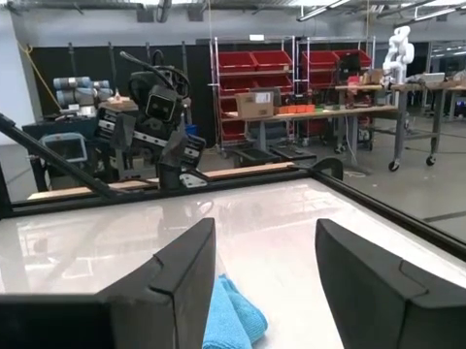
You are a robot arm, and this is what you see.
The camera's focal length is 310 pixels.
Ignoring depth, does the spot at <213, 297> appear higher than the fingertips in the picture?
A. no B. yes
A
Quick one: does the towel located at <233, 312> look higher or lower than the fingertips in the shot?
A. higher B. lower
B
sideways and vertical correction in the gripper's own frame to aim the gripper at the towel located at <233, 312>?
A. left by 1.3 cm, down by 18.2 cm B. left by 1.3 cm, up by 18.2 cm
A
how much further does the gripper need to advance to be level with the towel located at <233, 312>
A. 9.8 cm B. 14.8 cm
B
